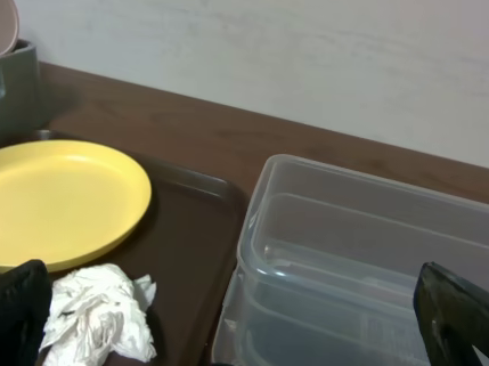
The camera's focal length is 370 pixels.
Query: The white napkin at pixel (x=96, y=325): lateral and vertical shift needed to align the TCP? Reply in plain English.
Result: In the plane normal to the approach direction, the tool must move to align with the white napkin at pixel (x=96, y=325) by 82 millimetres left and 116 millimetres down.
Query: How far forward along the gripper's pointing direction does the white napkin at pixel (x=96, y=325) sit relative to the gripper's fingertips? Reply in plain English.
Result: In the pointing direction, the distance still to close between the jaws and the white napkin at pixel (x=96, y=325) is 91 millimetres.
